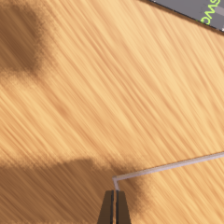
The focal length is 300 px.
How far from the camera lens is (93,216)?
0.194m

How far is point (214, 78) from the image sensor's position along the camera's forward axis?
16.6 cm

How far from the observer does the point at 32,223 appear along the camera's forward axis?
0.639 feet

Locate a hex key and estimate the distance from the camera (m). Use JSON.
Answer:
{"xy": [170, 166], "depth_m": 0.180}

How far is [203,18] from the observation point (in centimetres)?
14.6

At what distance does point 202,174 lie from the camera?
0.186m
